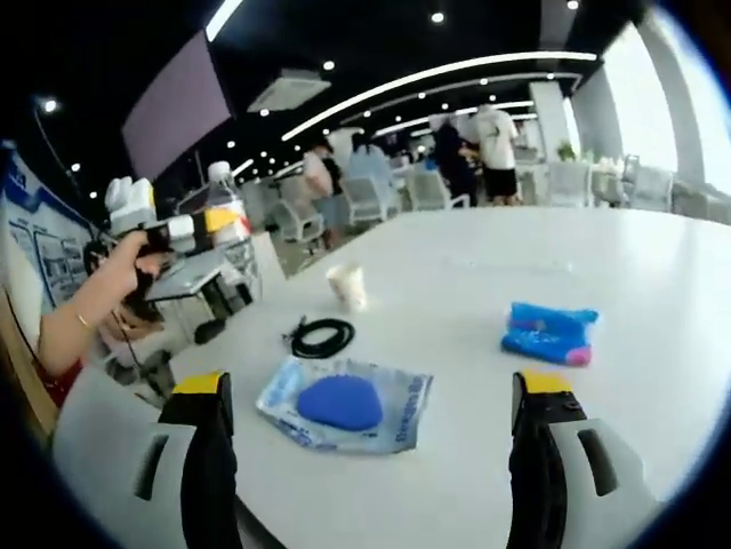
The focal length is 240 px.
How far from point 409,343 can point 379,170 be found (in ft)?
9.656

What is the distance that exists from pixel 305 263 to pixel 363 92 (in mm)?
3267

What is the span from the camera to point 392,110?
4.646 m

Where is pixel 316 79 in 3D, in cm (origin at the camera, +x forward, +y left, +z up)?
(247.0, 71.9, 256.8)

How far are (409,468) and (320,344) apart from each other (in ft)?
0.806

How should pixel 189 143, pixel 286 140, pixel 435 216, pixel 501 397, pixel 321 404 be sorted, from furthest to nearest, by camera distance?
1. pixel 286 140
2. pixel 435 216
3. pixel 189 143
4. pixel 321 404
5. pixel 501 397

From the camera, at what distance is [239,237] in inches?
11.32

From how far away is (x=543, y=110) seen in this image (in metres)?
3.245

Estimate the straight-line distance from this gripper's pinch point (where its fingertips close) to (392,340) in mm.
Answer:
235

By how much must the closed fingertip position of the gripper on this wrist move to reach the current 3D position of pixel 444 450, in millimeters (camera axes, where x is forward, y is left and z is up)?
(48, -59, -115)

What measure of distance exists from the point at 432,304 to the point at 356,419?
24.7cm

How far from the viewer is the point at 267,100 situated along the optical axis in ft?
8.172

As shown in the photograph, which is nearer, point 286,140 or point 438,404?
point 438,404

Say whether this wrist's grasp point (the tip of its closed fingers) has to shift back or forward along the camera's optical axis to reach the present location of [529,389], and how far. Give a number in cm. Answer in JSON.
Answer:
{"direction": "back", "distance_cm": 5.4}

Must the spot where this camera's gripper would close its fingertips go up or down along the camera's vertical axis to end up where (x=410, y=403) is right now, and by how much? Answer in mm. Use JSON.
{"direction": "down", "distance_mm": 82}

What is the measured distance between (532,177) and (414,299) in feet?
8.945

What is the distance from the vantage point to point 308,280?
2.208 ft

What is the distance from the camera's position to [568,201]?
149.3cm

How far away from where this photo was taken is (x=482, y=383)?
236 mm

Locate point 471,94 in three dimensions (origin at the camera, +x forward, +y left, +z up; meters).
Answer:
(4.054, -2.268, 3.953)

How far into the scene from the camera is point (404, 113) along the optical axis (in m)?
4.602

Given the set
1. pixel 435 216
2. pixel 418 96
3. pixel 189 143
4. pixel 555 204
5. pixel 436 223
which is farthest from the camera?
pixel 418 96

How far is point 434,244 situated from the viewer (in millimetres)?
694

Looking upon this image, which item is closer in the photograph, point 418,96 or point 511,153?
point 511,153

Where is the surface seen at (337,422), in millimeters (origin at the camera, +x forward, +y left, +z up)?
(229, 36, -168)

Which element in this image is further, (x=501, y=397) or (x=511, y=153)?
(x=511, y=153)

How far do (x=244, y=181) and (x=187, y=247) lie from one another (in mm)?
5293
